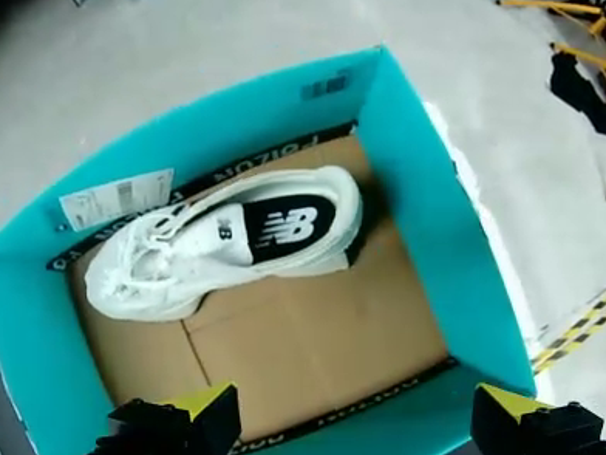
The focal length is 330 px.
| camera-to-sneaker at (234, 240) distance (m) | 0.247 |
| depth order the teal box at (326, 451) vs the spot at (504, 198) - farther | spot at (504, 198) |
| farther object (the spot at (169, 308) | the spot at (450, 0)) | spot at (450, 0) |
| the spot at (396, 262) camera range (m) | 0.329 |
| the spot at (472, 206) distance to camera (m) | 0.185 |
